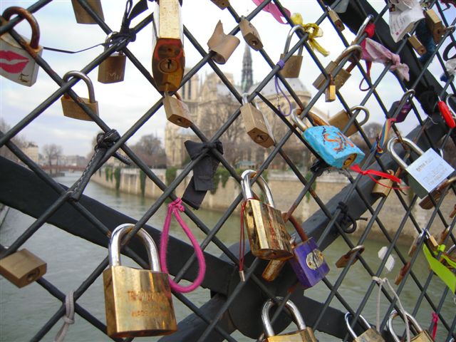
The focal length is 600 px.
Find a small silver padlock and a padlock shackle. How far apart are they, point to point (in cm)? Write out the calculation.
Small silver padlock: pixel (422, 167), depth: about 54.4 cm
Padlock shackle: pixel (144, 240), depth: about 39.7 cm
Gap across the image: about 23.4 cm
Depth gap = 54.4 - 39.7 = 14.7 cm
Straight-line distance = sqrt(gap across the image^2 + depth gap^2) = sqrt(23.4^2 + 14.7^2) = 27.6 cm
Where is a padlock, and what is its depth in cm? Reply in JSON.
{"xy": [137, 292], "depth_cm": 35.4}
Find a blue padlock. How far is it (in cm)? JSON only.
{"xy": [330, 144], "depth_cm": 46.5}
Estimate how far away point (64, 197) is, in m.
0.374
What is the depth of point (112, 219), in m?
0.406
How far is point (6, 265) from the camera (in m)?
0.340
